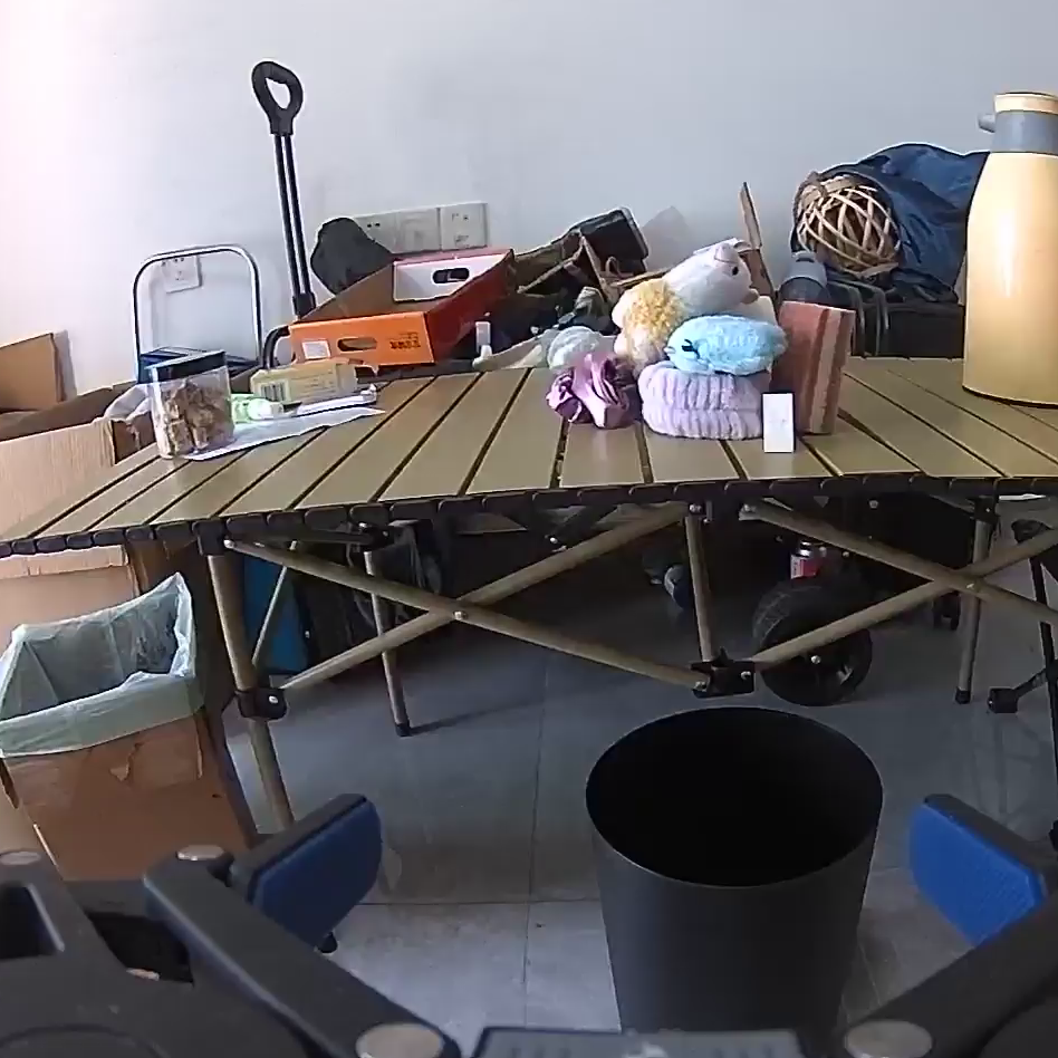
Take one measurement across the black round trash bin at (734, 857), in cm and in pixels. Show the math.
Actual span ≈ 18.6 cm
Edges: (598, 867), (869, 871)
Span in pixels = sqrt((869 - 598)^2 + (871 - 867)^2) = 271 px
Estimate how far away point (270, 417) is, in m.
0.817
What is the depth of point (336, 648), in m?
1.263
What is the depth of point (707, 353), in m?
0.590
